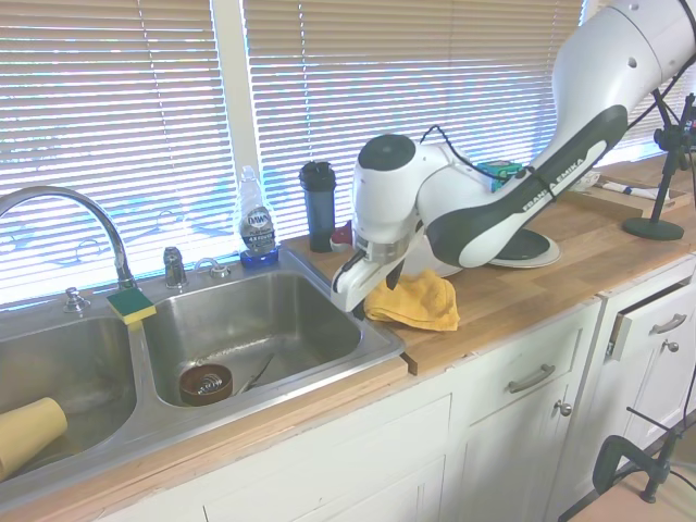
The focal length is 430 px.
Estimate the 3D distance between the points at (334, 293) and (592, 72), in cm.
43.3
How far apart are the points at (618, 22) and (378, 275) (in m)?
0.44
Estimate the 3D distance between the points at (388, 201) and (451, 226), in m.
0.08
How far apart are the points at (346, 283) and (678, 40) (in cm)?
47.3
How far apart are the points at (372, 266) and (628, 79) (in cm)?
38.6
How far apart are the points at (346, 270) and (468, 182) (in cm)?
20.7
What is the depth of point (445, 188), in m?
0.55
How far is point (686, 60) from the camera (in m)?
0.47
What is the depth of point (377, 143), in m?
0.55
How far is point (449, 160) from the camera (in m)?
0.57
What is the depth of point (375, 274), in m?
0.69
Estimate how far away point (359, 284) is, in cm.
66.4
